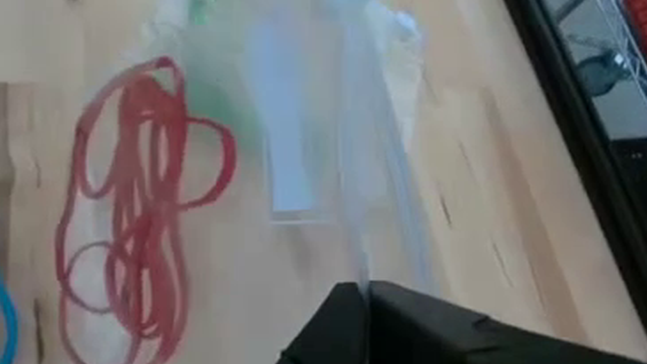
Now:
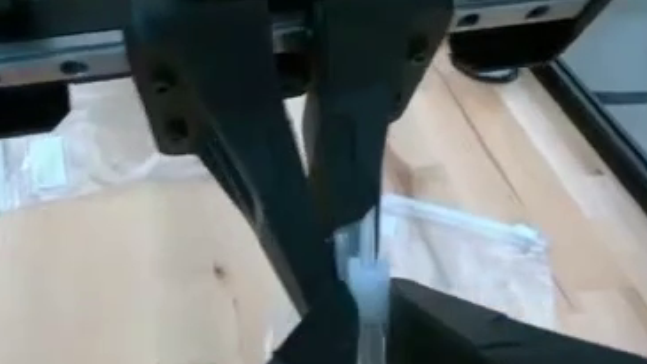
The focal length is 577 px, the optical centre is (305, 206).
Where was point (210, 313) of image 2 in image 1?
[54, 33]
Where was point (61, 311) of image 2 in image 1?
out of view
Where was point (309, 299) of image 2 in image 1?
moved
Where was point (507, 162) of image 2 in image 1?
out of view
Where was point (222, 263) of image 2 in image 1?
out of view
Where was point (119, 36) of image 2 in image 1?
out of view
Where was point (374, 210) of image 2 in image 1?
moved
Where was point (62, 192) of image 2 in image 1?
out of view
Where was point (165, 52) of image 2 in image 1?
moved
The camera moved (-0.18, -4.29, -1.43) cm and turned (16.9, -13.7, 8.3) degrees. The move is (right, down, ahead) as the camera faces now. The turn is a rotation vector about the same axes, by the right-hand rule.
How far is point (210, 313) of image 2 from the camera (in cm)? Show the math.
Same point in image 1: (54, 33)
Lens distortion: small
Without the rotation = (54, 33) rotated by (-16.9, 13.7, -8.3) degrees = (203, 238)
Parallax in y = 238 - 313 = -75 px
Pixels from centre = 238 - 206 = 32 px
Depth = (focal length * move down - pixels from centre * move ahead) / parallax = (577 * (-4.29) - 32 * (-1.43)) / (-75) = (-2475.33 - (-45.76)) / (-75) = -2429.57 / (-75) = 32.4 cm
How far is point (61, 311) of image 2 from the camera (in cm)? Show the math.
Same point in image 1: out of view, so can't triangulate
Depth ~ 30.8 cm
